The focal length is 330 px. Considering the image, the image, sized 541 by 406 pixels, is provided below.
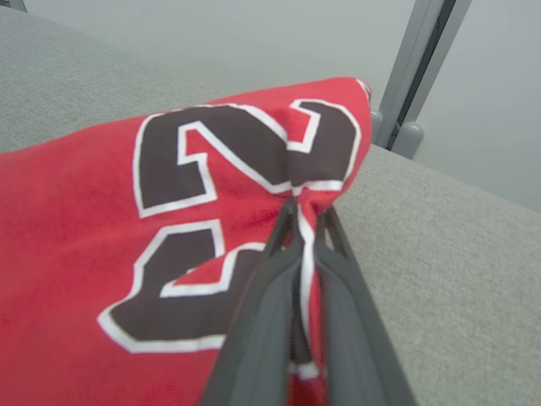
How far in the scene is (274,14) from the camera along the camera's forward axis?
0.525m

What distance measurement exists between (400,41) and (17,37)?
45.6 centimetres

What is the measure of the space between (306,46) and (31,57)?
37.1 cm

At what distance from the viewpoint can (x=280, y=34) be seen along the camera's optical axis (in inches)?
21.31

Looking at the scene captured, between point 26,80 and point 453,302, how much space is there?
1.157ft

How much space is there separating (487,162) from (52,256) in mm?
561

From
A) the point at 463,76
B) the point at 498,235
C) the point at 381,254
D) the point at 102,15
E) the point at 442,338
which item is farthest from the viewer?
the point at 102,15

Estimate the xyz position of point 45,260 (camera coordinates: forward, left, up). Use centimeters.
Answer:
(15.9, 10.0, -2.5)

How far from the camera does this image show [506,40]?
0.380 meters

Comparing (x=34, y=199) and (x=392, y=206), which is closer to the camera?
(x=34, y=199)

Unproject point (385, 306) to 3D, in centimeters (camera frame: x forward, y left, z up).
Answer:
(16.5, -5.8, -5.3)

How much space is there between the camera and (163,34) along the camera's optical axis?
0.686 m

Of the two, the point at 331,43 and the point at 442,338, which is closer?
the point at 442,338

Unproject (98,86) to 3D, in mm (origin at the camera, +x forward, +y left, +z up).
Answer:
(288, 142, 97)

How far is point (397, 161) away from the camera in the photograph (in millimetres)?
272

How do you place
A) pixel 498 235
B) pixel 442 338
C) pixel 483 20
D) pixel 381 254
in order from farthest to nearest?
1. pixel 483 20
2. pixel 498 235
3. pixel 381 254
4. pixel 442 338

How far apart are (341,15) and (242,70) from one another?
0.227m

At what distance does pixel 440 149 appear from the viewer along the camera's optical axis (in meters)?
0.522

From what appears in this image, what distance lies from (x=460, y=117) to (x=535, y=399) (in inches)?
17.13

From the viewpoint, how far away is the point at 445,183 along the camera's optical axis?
0.255 m

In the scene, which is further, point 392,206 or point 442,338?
point 392,206

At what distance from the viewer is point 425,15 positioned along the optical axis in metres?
0.413

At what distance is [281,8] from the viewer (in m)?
0.513
